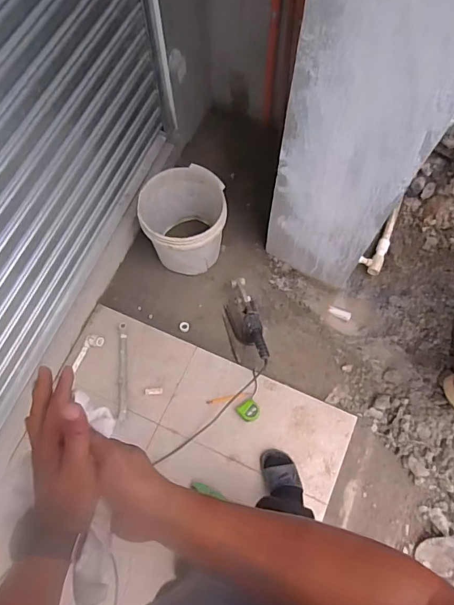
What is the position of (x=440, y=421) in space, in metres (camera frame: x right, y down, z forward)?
(0.754, 0.427, 1.496)

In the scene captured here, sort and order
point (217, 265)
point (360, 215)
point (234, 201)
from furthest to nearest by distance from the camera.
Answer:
point (234, 201)
point (217, 265)
point (360, 215)

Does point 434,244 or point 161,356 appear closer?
point 161,356

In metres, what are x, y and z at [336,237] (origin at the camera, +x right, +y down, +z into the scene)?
(0.369, -0.215, 1.463)

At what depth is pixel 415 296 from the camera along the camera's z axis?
176.6 centimetres

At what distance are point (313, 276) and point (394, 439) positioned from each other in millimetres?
707

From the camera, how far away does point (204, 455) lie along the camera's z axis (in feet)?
4.661

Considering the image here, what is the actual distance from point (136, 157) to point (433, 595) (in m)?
1.720

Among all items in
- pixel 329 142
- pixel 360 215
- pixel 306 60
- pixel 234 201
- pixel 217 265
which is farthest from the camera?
pixel 234 201

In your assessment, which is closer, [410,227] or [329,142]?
[329,142]

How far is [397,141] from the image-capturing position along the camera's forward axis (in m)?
1.034

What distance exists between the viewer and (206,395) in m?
1.528

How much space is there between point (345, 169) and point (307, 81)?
27.1 cm

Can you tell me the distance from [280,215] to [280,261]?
0.334m

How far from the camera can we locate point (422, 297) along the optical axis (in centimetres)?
175.1

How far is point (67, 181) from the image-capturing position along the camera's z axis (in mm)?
1346

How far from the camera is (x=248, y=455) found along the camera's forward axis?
1.430 meters

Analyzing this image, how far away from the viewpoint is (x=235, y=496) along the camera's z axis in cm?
137.9

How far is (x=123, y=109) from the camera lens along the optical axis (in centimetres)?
151.7

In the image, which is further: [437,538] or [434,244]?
[434,244]

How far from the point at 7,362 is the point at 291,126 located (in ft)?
3.651

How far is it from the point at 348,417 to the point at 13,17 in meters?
1.478

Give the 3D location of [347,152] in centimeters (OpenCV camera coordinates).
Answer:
(31.4, -38.6, 113.9)
